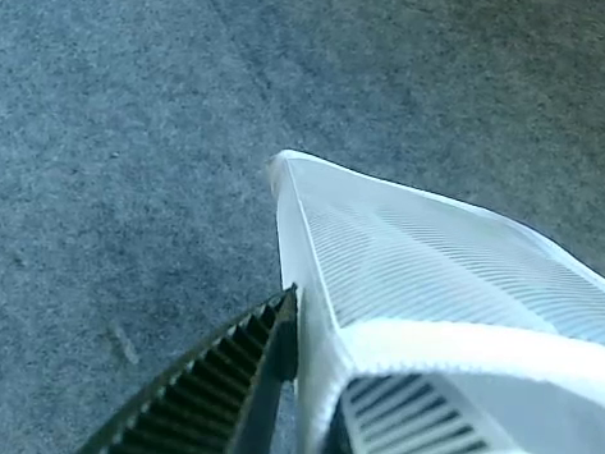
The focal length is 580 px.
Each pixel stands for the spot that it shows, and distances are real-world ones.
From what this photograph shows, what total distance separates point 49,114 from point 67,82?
1.04 inches

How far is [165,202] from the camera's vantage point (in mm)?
377

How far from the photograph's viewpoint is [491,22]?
0.45 meters

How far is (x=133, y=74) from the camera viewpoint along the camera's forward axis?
405 millimetres

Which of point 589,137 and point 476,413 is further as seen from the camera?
point 589,137

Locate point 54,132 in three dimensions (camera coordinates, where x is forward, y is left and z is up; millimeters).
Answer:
(385, 163, 62)

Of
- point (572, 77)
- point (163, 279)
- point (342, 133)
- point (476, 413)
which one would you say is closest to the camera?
point (476, 413)

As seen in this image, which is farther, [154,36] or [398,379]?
[154,36]

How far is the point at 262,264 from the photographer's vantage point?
1.212 feet

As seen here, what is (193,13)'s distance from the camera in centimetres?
42.7

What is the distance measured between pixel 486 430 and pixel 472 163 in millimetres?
342

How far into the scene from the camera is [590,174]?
1.366 feet

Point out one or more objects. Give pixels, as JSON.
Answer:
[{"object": "white mesh pouch", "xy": [461, 274]}]

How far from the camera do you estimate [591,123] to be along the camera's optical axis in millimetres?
431

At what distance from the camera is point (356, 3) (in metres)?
0.45

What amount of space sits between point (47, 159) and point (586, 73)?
0.40m

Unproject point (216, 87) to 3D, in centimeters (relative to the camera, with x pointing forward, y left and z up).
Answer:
(40.9, 6.0, 9.8)

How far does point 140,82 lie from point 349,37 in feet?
0.52
